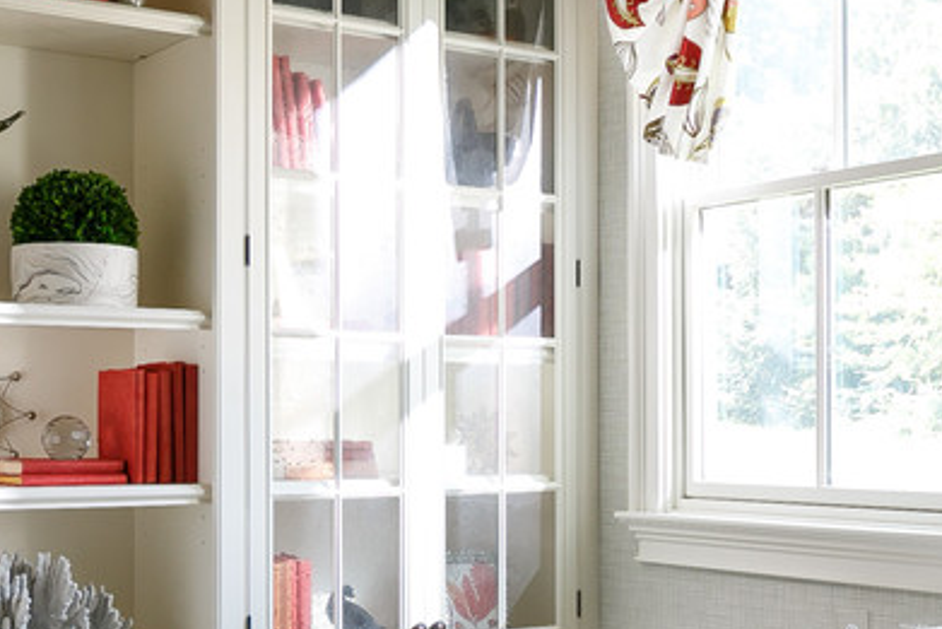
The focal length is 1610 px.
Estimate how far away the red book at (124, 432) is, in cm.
316.0
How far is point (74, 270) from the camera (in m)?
2.977
